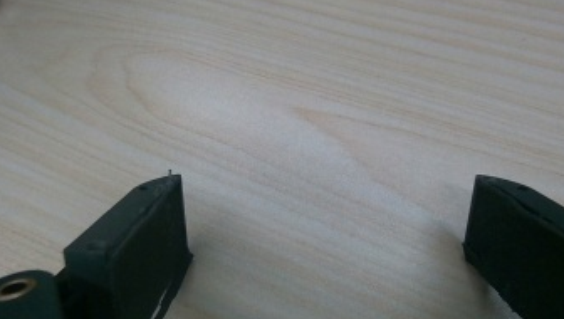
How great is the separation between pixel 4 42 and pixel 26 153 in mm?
60

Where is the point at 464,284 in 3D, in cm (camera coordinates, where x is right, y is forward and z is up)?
(4.9, 9.5, -3.3)

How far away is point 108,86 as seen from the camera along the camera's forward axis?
0.447 feet

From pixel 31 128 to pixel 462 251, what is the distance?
0.144m

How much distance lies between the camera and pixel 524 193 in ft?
0.242

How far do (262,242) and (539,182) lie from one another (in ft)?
0.285

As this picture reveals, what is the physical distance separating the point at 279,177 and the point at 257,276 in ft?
0.102

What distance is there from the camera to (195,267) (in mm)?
100

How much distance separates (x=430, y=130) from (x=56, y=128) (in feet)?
0.417

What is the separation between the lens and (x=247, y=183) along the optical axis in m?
0.113

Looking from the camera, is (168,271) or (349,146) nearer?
(168,271)

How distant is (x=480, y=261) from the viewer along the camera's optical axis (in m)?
0.088

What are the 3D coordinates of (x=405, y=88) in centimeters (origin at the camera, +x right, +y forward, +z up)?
(4.4, 13.0, 2.6)

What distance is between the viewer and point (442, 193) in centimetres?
10.9

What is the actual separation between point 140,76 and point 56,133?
3.5cm

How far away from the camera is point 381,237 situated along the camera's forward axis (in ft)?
0.336

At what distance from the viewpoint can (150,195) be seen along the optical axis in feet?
0.248

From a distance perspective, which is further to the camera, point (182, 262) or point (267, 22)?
point (267, 22)

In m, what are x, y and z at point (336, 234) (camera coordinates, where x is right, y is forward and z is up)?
(0.016, 0.104, -0.021)

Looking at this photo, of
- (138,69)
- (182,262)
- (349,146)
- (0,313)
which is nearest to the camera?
(0,313)

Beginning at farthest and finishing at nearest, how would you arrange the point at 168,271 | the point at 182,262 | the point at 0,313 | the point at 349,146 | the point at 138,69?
the point at 138,69 > the point at 349,146 > the point at 182,262 > the point at 168,271 > the point at 0,313

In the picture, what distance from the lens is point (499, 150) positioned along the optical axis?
0.116 m

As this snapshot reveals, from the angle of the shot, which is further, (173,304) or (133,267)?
(173,304)
